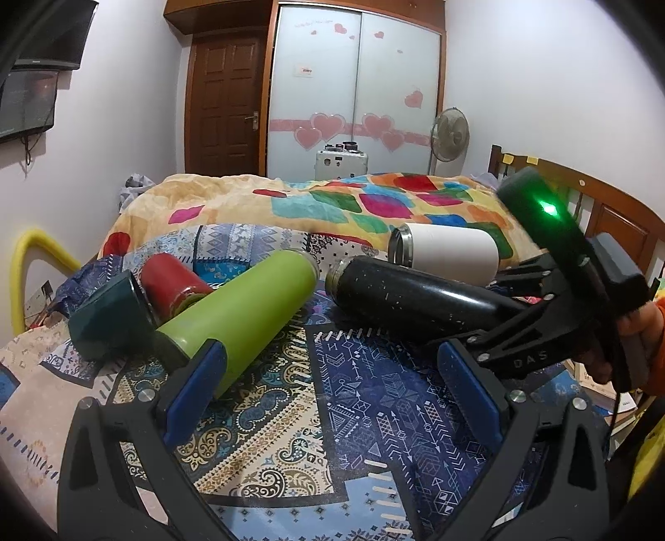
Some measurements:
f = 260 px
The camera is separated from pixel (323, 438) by 142 millimeters.
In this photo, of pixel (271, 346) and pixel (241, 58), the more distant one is pixel (241, 58).
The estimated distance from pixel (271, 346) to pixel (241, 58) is 2845 millimeters.
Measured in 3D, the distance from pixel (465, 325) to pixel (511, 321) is 42 millimeters.
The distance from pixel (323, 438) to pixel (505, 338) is 136 millimeters.
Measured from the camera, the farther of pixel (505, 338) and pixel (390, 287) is pixel (390, 287).
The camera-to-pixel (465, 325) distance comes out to 172 millimeters.
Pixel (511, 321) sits 134 millimeters from the camera.
